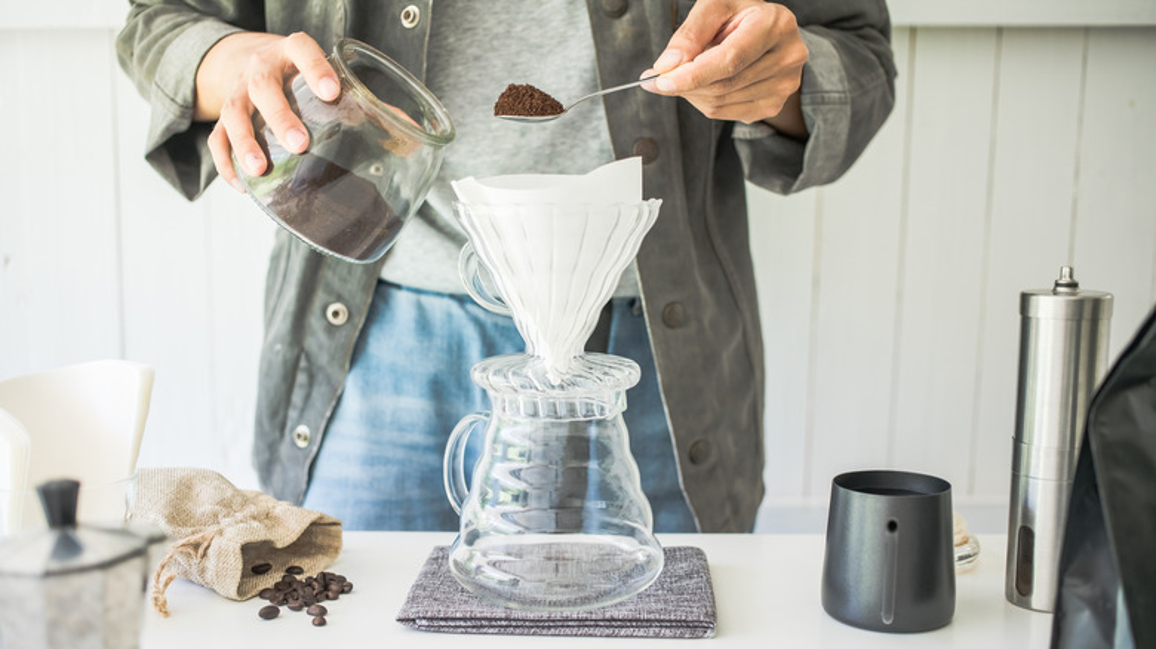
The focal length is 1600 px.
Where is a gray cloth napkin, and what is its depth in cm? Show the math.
Pixel: (617, 620)
Opposite edges: (397, 614), (712, 602)
Apparent span = sqrt((712 - 397)**2 + (614 - 602)**2) = 315 px
True span ~ 16.8 cm
Depth = focal length * true span / apparent span = 1600 * 16.8 / 315 = 85.3 cm
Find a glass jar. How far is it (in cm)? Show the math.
Pixel: (354, 157)
Opposite edges: (301, 237), (405, 71)
Apparent span = sqrt((405 - 301)**2 + (237 - 71)**2) = 196 px
True span ~ 10.4 cm
Depth = focal length * true span / apparent span = 1600 * 10.4 / 196 = 84.9 cm
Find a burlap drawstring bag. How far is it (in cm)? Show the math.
Pixel: (228, 532)
Opposite edges: (131, 513), (337, 556)
Apparent span = sqrt((337 - 131)**2 + (556 - 513)**2) = 210 px
True span ~ 12.4 cm
Depth = focal length * true span / apparent span = 1600 * 12.4 / 210 = 94.5 cm
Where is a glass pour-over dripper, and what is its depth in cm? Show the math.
Pixel: (552, 417)
Opposite edges: (552, 206), (552, 609)
Apparent span = 609 - 206 = 403 px
True span ~ 21.7 cm
Depth = focal length * true span / apparent span = 1600 * 21.7 / 403 = 86.2 cm
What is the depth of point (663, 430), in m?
1.212
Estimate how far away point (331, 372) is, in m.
1.205
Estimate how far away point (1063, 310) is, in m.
0.863
